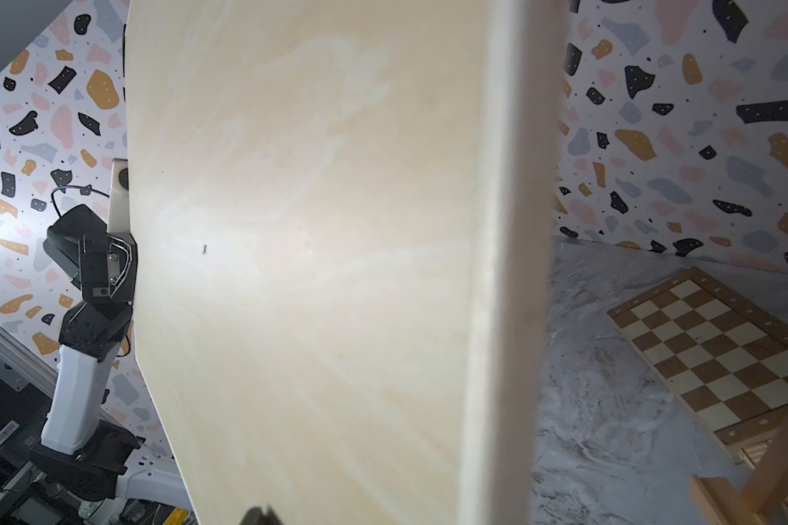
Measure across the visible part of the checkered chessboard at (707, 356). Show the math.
True size ≈ 12.9 cm
Edge pixels: (672, 390), (760, 309)
Size in pixels = √((760 − 672)² + (390 − 309)²) = 120 px
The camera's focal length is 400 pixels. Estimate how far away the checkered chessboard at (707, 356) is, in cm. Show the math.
Distance = focal length × true size / size in pixels = 400 × 12.9 / 120 = 43.0 cm
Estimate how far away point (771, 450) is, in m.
0.291
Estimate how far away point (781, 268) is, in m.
0.510
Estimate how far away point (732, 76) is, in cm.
41.6
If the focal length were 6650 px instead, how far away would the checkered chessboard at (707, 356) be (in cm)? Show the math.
Distance = focal length × true size / size in pixels = 6650 × 12.9 / 120 = 714.9 cm
